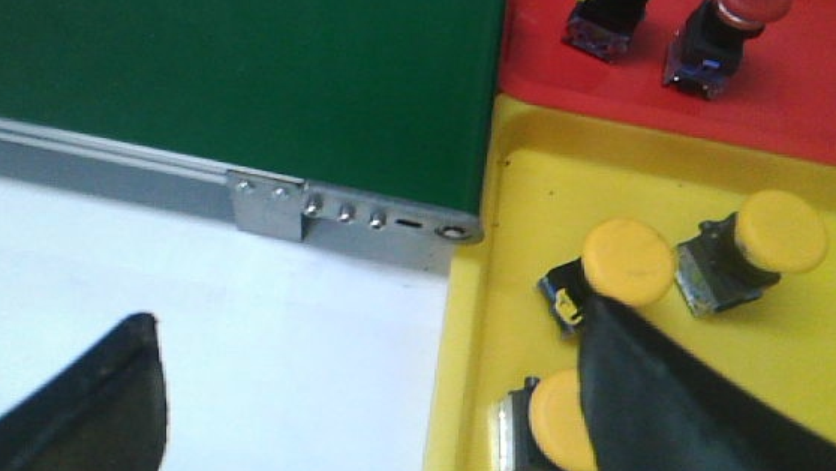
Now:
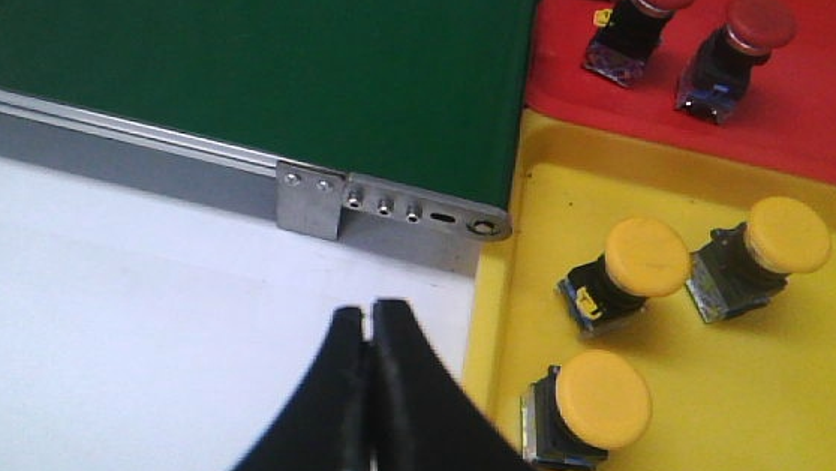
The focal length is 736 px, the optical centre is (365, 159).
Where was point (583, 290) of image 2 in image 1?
[563, 292]
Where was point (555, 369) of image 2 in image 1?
[532, 382]
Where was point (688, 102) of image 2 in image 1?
[676, 78]
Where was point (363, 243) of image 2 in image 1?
[329, 243]
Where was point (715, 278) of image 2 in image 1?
[704, 272]
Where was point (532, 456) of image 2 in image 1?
[510, 469]
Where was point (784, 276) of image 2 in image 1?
[777, 274]
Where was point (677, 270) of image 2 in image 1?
[661, 278]
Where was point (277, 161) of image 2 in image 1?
[227, 170]
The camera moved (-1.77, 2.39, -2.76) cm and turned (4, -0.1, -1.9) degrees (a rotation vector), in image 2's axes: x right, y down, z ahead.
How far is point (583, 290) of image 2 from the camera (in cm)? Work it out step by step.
Same point in image 1: (563, 292)
Lens distortion: small
With the camera's turn undone = (563, 292) rotated by (-4, 0.1, 1.9) degrees = (562, 353)
Parallax in y = 353 − 290 = 63 px
Pixels from centre = 353 − 159 = 194 px
Depth = (focal length × move down − pixels from centre × move ahead) ÷ parallax = (736 × 2.39 − 194 × (-2.76)) ÷ 63 = (1759.04 − (-535.44)) ÷ 63 = 2294.48 ÷ 63 = 36.4 cm
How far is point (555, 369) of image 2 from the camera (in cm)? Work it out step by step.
Same point in image 1: (532, 382)
Lens distortion: small
With the camera's turn undone = (532, 382) rotated by (-4, 0.1, 1.9) degrees = (529, 445)
Parallax in y = 445 − 369 = 76 px
Pixels from centre = 445 − 159 = 286 px
Depth = (focal length × move down − pixels from centre × move ahead) ÷ parallax = (736 × 2.39 − 286 × (-2.76)) ÷ 76 = (1759.04 − (-789.36)) ÷ 76 = 2548.4 ÷ 76 = 33.5 cm
